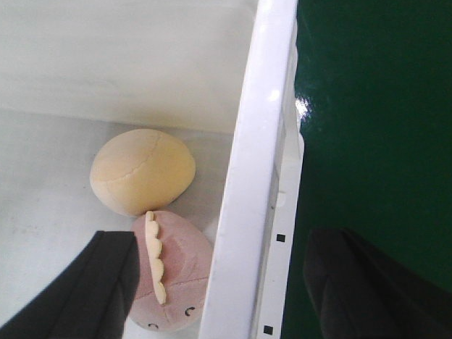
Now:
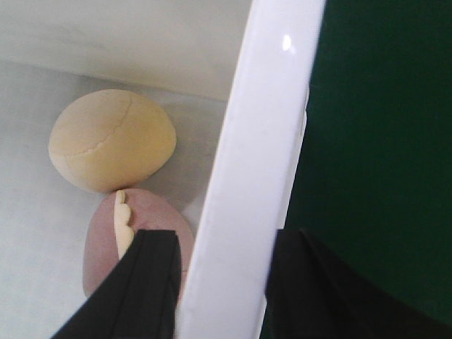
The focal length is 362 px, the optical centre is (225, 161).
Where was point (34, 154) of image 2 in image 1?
[72, 192]
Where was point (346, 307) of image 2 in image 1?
on the gripper
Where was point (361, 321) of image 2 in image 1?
on the gripper
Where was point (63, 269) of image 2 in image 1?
hidden
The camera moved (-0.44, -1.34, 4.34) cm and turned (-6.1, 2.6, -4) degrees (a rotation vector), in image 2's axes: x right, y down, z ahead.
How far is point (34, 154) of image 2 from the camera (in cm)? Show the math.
In image 1: (72, 192)
Lens distortion: small
With the camera's turn undone = (72, 192) rotated by (6.1, -2.6, 4) degrees = (52, 142)
Shift in x = 52 - 34 = 18 px
Pixels from centre = 52 - 225 = -173 px
Depth = (focal length * move right - pixels from centre * move ahead) / shift = (362 * (-0.44) - (-173) * 4.34) / 18 = (-159.28 - (-750.82)) / 18 = 591.54 / 18 = 32.9 cm
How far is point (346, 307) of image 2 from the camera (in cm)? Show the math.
In image 1: it moves with the camera, so can't triangulate
Depth by eye: about 7.2 cm
